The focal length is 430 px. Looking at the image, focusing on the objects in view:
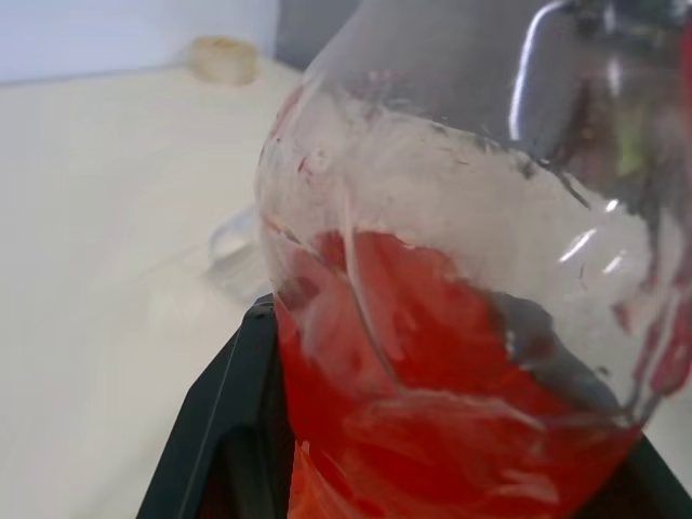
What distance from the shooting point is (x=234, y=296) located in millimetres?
309

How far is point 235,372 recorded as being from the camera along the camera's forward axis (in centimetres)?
6.5

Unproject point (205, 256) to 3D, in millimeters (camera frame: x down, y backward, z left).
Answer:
(-5, -336, 110)

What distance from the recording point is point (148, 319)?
28.4 centimetres

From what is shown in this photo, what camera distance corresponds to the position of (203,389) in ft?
0.209

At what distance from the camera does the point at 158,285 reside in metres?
0.307

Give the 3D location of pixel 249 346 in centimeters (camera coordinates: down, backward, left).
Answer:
(1.4, -6.9, 1.6)

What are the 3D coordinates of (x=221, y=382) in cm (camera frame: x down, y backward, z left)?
(1.8, -6.4, 1.9)

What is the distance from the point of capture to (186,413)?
0.061 m

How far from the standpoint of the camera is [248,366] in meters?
0.066

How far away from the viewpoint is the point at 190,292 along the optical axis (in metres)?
0.308

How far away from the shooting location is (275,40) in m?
0.815
